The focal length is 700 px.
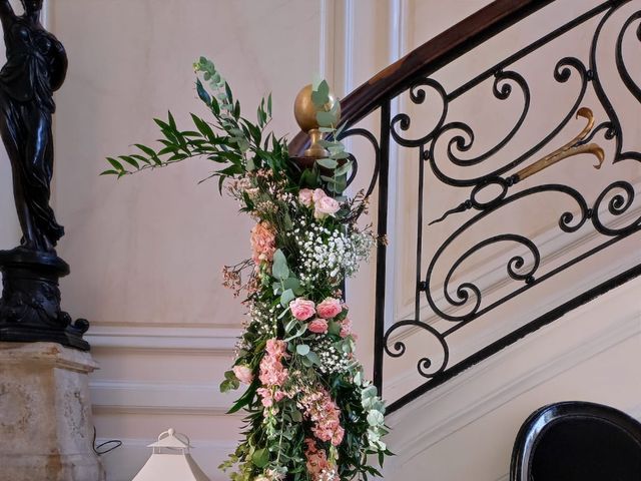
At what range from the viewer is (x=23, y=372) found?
252 centimetres

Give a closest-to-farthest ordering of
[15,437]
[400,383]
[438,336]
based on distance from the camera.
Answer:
[438,336] < [15,437] < [400,383]

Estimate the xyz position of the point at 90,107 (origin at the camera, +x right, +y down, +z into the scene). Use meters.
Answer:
(-1.07, -0.62, 3.27)

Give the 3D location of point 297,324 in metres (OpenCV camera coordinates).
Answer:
(-0.05, 0.18, 1.55)

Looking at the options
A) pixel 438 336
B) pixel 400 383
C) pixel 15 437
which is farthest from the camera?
pixel 400 383

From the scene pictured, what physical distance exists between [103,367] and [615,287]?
215 centimetres

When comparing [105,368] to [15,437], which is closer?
[15,437]

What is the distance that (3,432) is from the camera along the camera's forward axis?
2469 mm

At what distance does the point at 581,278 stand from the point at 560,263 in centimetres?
17

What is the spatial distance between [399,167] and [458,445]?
5.33 ft

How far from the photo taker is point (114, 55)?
3.30m

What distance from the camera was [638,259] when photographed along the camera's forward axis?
2334 mm

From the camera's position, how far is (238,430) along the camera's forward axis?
3.03 meters

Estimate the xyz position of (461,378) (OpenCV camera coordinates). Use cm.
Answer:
(40, 39, 200)

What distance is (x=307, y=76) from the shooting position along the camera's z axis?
330 centimetres

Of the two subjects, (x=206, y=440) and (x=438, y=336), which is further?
(x=206, y=440)

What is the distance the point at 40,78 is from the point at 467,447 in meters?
2.12

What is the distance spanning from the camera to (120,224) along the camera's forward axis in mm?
3221

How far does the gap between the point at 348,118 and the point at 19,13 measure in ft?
7.09

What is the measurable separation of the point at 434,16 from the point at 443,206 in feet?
3.06

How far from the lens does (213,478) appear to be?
114 inches

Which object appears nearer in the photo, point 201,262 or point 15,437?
point 15,437

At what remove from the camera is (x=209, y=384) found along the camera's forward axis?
3074mm
